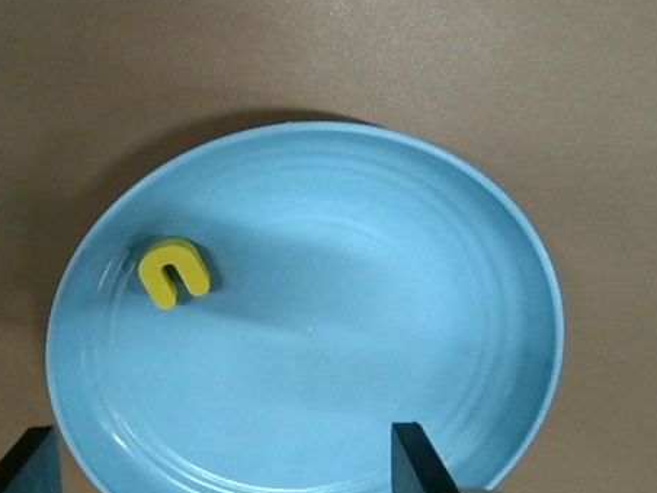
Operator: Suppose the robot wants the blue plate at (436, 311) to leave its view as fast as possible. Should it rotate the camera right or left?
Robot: left
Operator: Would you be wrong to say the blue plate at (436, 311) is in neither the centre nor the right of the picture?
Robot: yes
